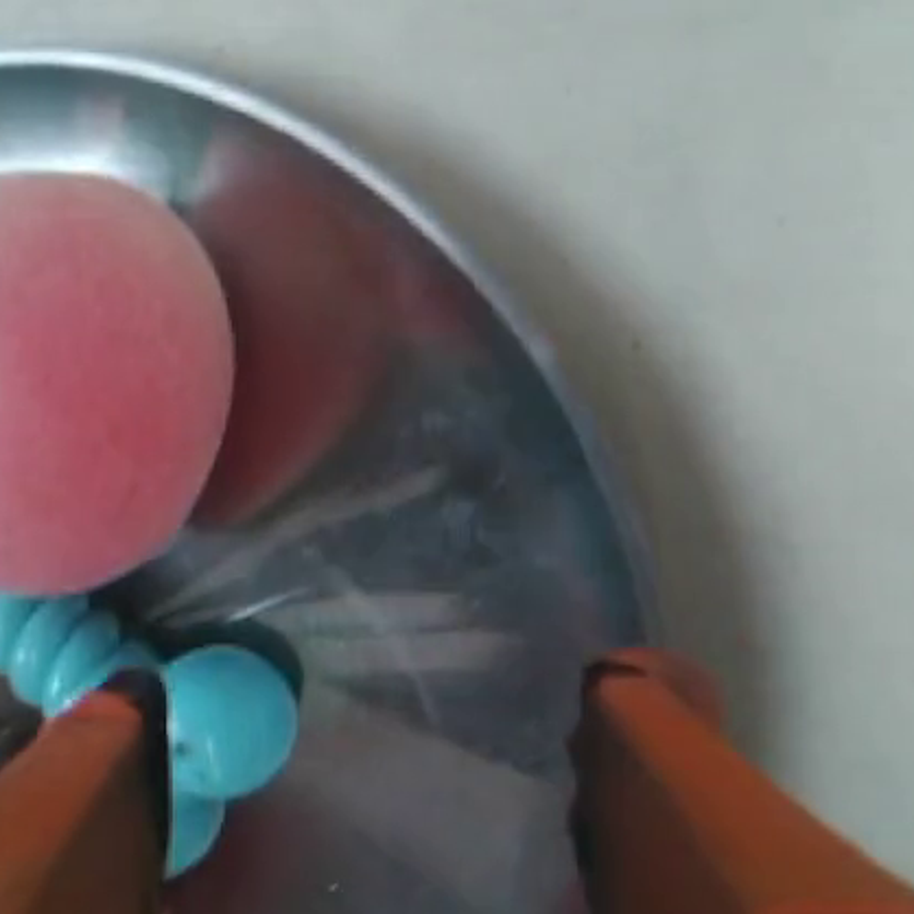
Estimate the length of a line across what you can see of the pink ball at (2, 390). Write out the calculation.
Physical span ≈ 7.1 cm
Opposite edges: (2, 176), (2, 589)
Span in the image = 589 - 176 = 413 px
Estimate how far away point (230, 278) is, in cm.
22.4
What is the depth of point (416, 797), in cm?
23.0
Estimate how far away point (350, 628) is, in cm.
22.9
